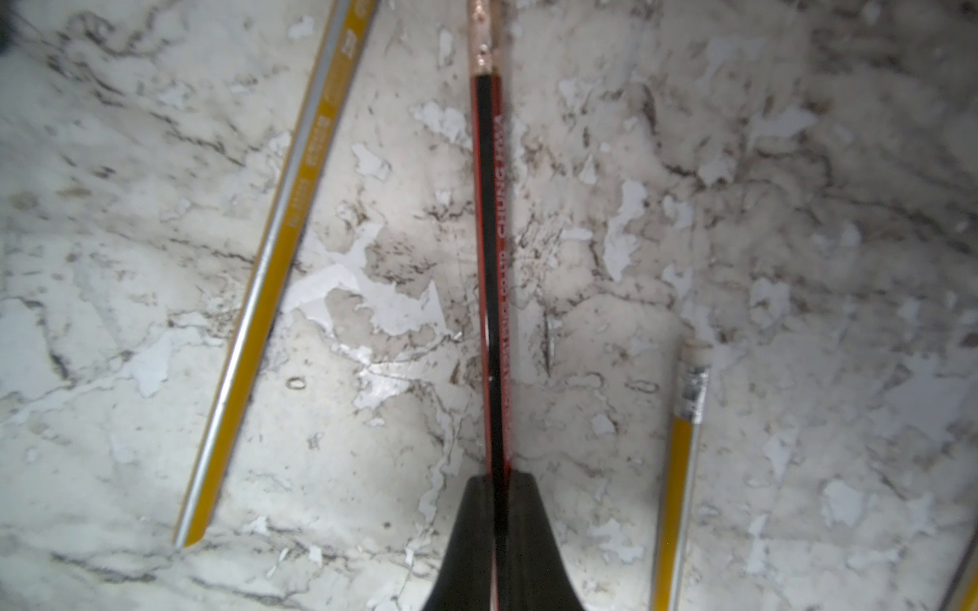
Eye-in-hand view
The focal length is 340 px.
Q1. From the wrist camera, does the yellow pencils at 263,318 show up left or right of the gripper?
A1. left

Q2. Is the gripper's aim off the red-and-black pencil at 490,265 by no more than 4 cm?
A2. no

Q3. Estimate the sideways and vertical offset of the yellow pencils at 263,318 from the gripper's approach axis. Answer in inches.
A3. left by 2.3 in, up by 1.8 in

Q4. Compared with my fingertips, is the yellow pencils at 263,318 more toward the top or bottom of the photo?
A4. top

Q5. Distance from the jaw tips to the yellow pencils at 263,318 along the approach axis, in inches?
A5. 0.6 in

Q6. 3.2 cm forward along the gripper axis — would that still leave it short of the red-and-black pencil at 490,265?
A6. no

